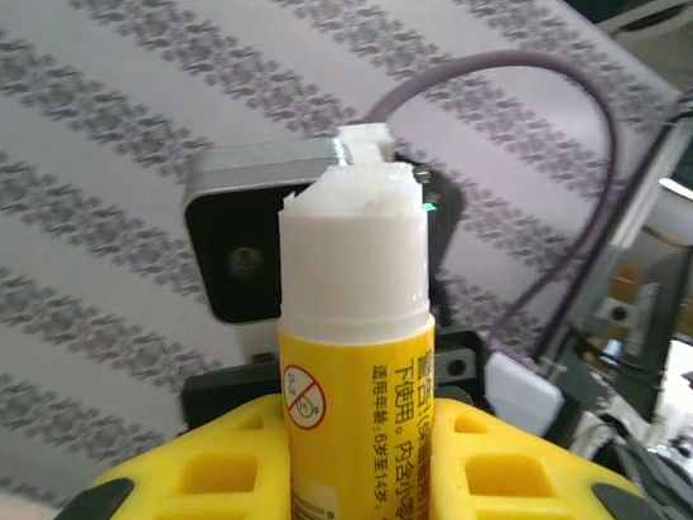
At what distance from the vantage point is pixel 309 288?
7.5cm

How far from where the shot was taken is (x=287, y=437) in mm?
79

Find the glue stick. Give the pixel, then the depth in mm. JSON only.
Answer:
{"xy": [355, 383], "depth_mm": 73}

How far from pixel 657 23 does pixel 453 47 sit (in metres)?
2.424

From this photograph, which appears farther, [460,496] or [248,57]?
[248,57]

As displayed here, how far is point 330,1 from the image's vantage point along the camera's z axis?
0.648 meters

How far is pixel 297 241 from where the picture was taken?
0.075 meters

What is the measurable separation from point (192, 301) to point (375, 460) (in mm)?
655

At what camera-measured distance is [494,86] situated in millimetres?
710

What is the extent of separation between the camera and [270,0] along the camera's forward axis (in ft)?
2.088

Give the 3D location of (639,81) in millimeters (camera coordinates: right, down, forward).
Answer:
(455, -277, 748)

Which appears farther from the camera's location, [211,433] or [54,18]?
[54,18]

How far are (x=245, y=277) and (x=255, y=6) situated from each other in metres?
0.613

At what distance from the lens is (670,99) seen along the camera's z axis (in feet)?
2.504

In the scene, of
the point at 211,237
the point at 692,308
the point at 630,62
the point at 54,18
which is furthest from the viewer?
the point at 692,308

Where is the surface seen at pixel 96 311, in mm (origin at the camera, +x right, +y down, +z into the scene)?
(-336, 69, 673)

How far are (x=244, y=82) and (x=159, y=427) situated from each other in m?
0.494

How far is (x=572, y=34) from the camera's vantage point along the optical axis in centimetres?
71.3
